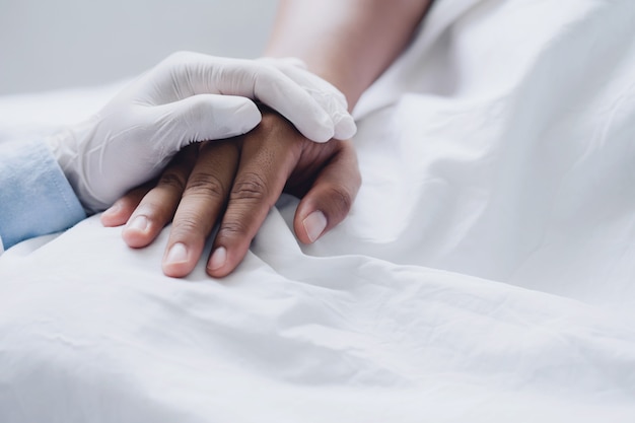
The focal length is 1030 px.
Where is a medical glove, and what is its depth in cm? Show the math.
Location: (188, 119)
Opposite edges: (57, 158), (331, 85)
Size in pixels = sqrt((331 - 57)^2 + (158 - 85)^2) = 284 px
Actual size: about 14.5 cm
Distance = focal length * actual size / size in pixels = 1030 * 14.5 / 284 = 52.6 cm
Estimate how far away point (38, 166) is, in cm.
53.1
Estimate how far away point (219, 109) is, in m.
0.50
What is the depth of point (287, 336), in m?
0.42
